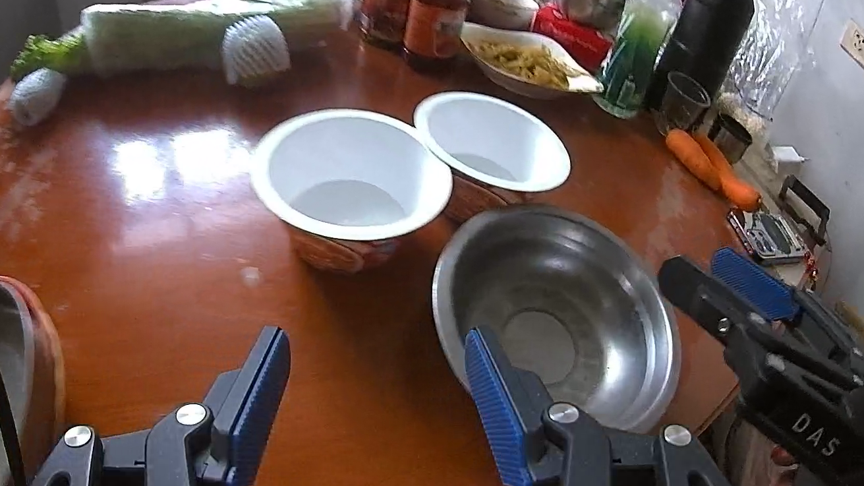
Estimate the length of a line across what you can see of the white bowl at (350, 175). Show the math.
True size ≈ 10.8 cm
Edges: (251, 176), (451, 176)
Size in pixels = 451 − 251 = 200 px
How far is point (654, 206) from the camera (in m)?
0.323
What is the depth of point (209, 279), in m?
0.221
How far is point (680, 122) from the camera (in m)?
0.401
